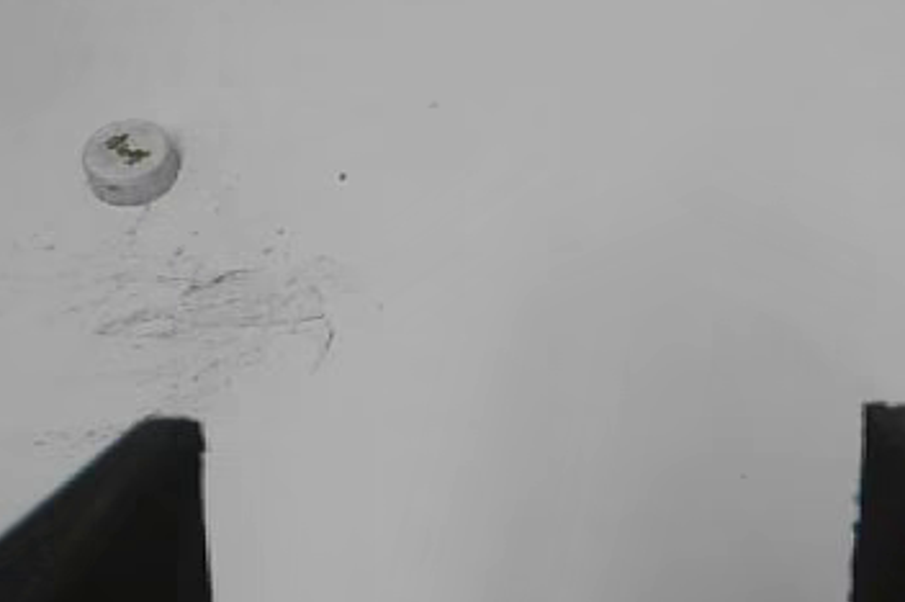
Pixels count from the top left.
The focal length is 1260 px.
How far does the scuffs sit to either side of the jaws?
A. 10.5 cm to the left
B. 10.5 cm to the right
A

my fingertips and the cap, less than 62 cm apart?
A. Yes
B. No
A

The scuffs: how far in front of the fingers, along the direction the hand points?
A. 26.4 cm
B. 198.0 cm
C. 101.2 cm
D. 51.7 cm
A

